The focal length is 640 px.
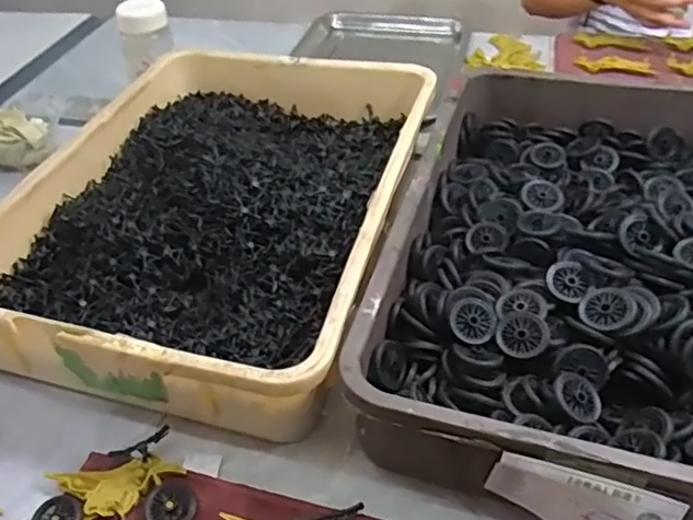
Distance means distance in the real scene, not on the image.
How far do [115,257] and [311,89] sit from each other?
1.216ft

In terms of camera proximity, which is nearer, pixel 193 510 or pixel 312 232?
pixel 193 510

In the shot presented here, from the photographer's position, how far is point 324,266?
59.1cm

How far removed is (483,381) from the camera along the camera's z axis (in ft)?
1.59

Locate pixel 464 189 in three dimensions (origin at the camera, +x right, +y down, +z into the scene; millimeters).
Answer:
(113, -66, 661)

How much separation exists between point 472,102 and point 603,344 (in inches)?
15.27

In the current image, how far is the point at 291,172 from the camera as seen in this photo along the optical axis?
26.87 inches

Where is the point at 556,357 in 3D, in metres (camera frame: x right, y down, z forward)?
(0.149, 0.073, 0.479)

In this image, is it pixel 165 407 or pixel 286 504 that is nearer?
pixel 286 504

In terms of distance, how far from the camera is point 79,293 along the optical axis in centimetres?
58.3

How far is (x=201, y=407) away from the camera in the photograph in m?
0.49

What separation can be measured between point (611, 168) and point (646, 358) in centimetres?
30.8

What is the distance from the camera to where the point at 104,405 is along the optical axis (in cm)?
52.7

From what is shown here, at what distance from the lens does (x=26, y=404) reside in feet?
1.72

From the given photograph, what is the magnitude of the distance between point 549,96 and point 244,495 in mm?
574

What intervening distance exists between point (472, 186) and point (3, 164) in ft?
1.93

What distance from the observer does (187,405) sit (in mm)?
494

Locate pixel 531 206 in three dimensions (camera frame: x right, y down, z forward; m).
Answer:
(0.166, -0.046, 0.620)

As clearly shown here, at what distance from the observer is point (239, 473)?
472mm

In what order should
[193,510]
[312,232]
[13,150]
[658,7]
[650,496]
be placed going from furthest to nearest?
1. [658,7]
2. [13,150]
3. [312,232]
4. [193,510]
5. [650,496]

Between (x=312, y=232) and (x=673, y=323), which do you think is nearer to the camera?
(x=673, y=323)

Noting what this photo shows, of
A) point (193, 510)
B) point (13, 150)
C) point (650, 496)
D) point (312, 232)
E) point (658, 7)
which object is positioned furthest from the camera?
point (658, 7)

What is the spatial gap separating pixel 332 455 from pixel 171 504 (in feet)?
0.43
